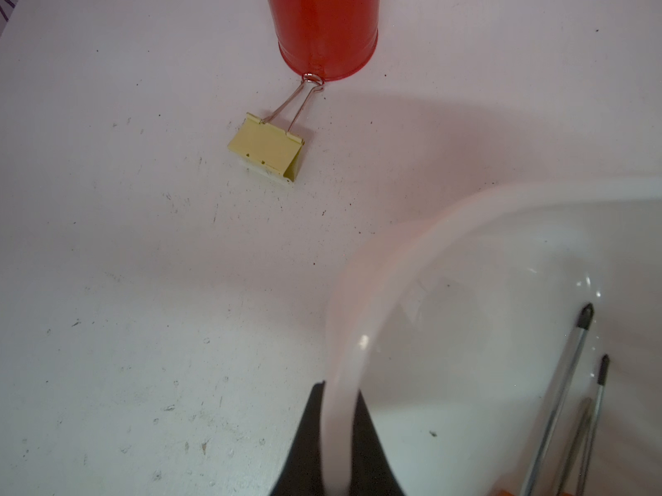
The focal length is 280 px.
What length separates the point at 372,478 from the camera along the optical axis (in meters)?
0.059

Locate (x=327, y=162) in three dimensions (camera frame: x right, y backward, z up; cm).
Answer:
(-0.3, -22.8, 6.6)

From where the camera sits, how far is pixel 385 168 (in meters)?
0.224

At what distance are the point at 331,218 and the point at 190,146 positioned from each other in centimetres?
13.8

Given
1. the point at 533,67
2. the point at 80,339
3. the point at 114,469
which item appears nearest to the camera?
the point at 114,469

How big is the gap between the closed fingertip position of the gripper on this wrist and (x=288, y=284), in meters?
0.119

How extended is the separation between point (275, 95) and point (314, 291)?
166 millimetres

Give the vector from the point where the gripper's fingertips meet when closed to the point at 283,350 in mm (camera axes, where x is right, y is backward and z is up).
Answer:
(-34, -102, -19)

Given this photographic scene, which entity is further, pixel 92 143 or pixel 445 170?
pixel 92 143

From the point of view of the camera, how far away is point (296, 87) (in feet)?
0.804

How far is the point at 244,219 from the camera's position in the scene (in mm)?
222

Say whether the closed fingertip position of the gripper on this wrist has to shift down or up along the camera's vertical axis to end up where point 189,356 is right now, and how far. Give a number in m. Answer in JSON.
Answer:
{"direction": "down", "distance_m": 0.024}

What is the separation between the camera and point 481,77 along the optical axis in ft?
0.778

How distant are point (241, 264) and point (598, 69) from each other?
0.333 metres

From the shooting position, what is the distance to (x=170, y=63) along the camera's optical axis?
26.2 centimetres

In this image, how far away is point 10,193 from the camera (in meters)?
0.241

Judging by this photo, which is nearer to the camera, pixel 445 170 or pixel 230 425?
pixel 230 425

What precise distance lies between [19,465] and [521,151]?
42.6cm

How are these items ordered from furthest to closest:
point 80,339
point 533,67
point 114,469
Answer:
point 533,67 > point 80,339 > point 114,469

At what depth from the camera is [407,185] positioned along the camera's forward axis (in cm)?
22.0

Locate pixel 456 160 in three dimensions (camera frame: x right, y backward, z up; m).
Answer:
(0.101, -0.222, 0.066)

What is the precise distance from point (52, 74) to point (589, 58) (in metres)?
0.494

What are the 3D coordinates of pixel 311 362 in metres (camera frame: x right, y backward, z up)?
(-0.014, -0.195, -0.075)

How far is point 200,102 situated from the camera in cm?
24.9

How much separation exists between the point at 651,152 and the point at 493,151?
118mm

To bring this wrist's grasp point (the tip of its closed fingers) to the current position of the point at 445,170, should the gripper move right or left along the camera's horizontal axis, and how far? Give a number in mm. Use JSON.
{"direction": "right", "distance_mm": 91}

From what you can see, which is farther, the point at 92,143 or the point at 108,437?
the point at 92,143
